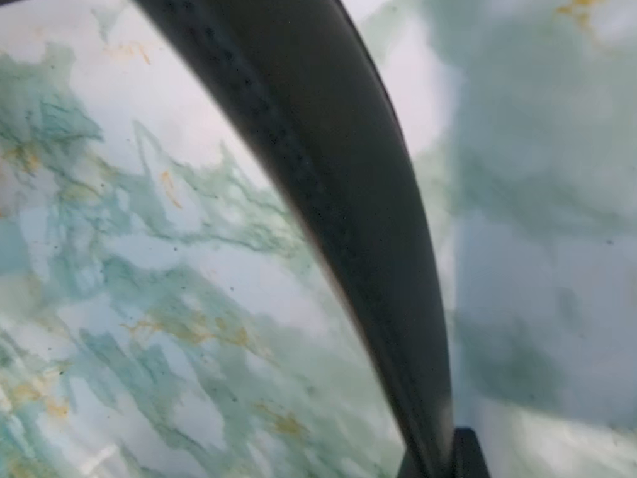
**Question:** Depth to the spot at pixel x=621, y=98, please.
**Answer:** About 6.4 cm from the camera.

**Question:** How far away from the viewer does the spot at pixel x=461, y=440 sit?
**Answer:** Estimated at 7.5 cm.

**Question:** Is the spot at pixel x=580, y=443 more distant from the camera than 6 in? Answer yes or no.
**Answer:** no

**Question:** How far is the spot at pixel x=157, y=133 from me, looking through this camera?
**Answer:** Looks like 14.7 cm.

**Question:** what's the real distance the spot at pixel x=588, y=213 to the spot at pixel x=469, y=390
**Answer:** approx 5.1 cm

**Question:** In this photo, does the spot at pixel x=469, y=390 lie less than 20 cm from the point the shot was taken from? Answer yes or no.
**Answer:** yes

